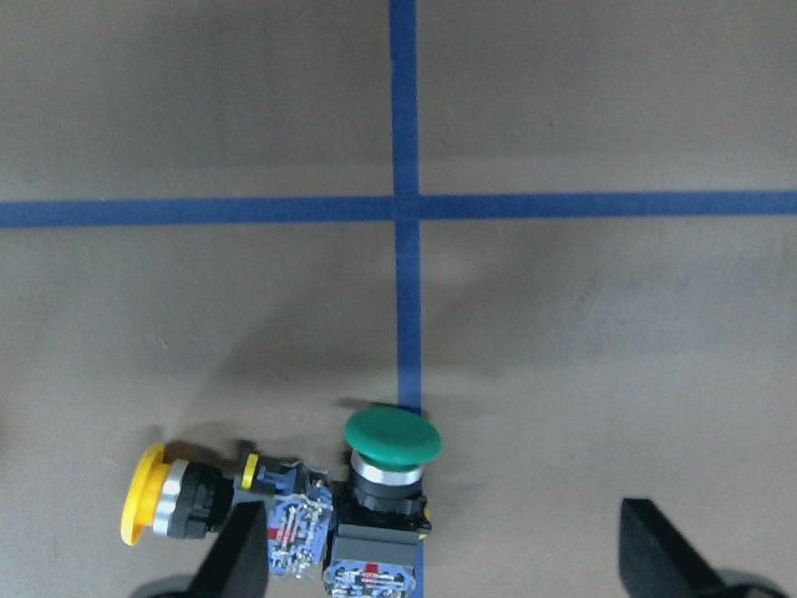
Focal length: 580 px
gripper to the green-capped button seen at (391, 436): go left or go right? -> left
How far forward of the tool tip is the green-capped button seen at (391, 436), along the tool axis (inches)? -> 2.3in
